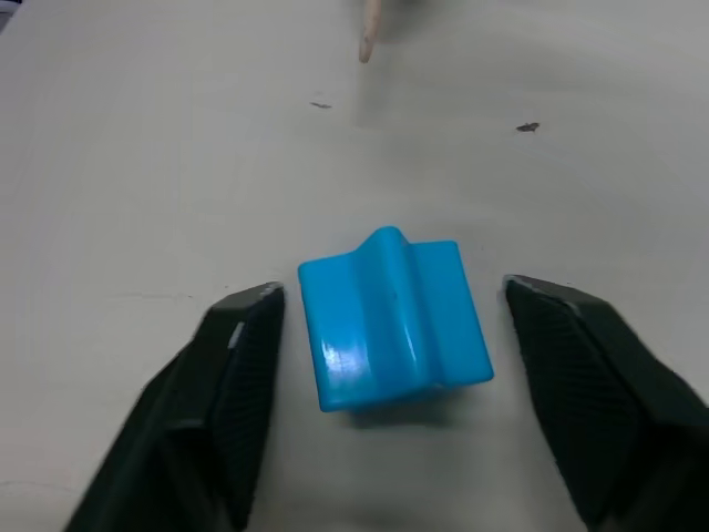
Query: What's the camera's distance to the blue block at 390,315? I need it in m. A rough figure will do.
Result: Roughly 0.08 metres
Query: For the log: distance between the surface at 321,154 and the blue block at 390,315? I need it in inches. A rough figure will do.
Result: Roughly 2 inches
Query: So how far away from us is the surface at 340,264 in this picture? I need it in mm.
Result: Roughly 91 millimetres
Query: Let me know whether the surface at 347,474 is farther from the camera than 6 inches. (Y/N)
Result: N
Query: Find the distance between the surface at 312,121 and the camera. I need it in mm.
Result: Roughly 125 millimetres
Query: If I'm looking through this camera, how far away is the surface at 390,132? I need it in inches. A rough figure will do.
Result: Roughly 5 inches
